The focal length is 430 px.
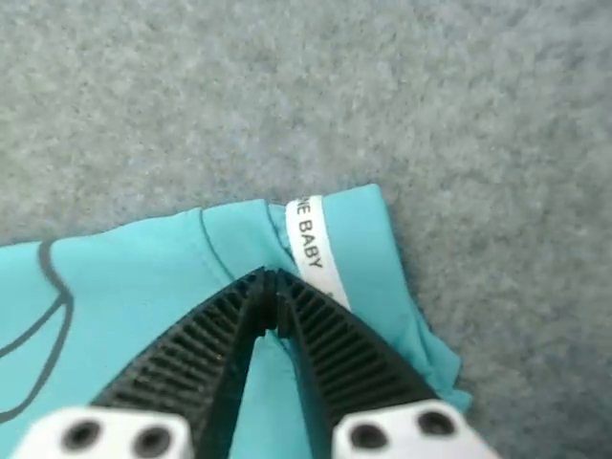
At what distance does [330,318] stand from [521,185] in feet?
0.225

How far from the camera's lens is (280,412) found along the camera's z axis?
129mm

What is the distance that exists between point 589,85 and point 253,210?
10.2cm

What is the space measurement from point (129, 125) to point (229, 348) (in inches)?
3.13

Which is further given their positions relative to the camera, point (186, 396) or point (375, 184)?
point (375, 184)

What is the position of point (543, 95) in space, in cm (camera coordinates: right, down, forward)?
(6.9, -3.7, 12.4)

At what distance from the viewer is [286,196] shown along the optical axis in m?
0.132

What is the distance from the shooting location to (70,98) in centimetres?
13.7

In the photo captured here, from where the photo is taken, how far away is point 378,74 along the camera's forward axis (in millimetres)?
128

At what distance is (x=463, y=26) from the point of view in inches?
4.92

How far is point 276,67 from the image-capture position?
13.1 centimetres

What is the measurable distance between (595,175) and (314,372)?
3.84 inches

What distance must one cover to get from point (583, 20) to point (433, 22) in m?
0.042

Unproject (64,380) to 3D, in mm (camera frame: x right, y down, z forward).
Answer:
(-73, 48, 136)

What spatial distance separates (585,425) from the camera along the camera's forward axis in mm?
127

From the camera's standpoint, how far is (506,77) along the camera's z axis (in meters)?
0.124

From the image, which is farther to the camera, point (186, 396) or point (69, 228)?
point (69, 228)

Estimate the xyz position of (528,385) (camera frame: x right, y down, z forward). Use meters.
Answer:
(0.067, 0.047, 0.128)

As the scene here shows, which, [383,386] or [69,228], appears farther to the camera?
[69,228]

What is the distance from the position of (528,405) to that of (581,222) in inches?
2.19

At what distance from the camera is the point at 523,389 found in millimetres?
128
